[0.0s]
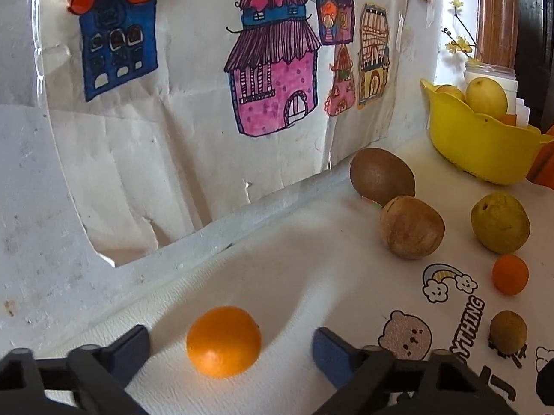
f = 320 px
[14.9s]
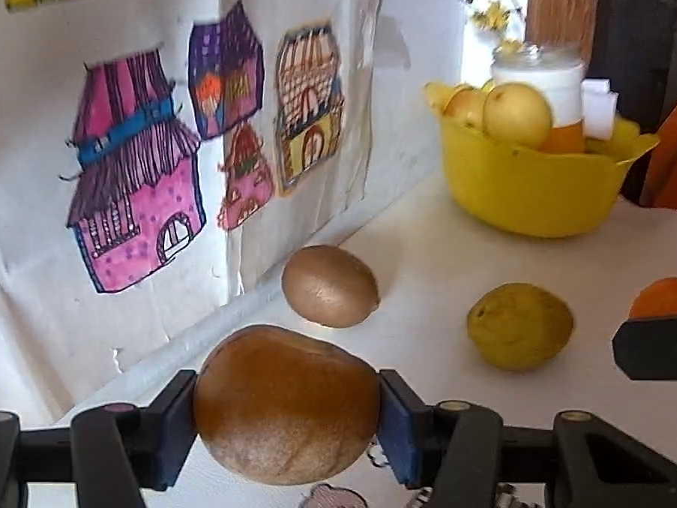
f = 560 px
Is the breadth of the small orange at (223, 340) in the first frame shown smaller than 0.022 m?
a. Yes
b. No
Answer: b.
